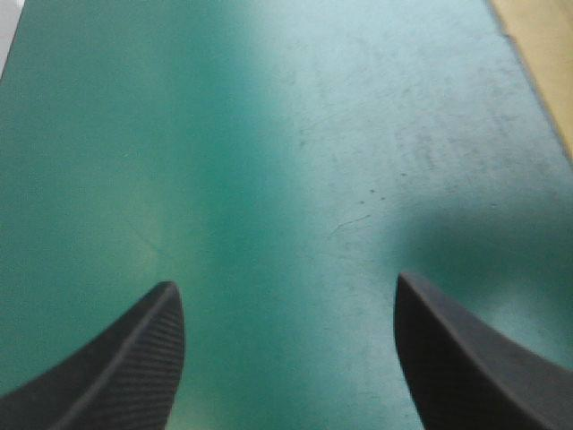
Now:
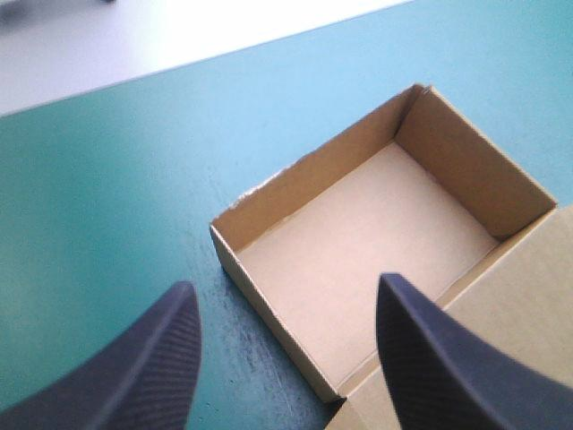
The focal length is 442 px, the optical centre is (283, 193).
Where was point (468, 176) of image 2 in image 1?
out of view
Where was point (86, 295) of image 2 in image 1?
[258, 83]
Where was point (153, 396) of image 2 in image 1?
on the gripper
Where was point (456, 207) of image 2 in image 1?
out of view
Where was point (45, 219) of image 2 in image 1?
[225, 18]
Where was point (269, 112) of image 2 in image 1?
out of view
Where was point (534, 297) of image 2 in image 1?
out of view
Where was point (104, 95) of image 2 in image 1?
out of view
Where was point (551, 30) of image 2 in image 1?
out of view
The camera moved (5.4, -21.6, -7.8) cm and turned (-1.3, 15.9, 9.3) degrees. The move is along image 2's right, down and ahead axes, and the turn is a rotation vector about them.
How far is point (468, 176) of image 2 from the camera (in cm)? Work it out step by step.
In image 1: out of view, so can't triangulate
Estimated depth: about 51.1 cm
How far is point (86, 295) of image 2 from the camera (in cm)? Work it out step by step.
In image 1: (258, 83)
Lens distortion: small
Without the rotation = (258, 83) rotated by (1.3, -15.9, -9.3) degrees = (109, 81)
Parallax in y = 81 - 295 = -214 px
Pixels from centre = 81 - 193 = -112 px
Depth = (focal length * move down - pixels from centre * move ahead) / parallax = (442 * (-21.6) - (-112) * (-7.8)) / (-214) = (-9547.2 - 873.6) / (-214) = -10420.8 / (-214) = 48.7 cm
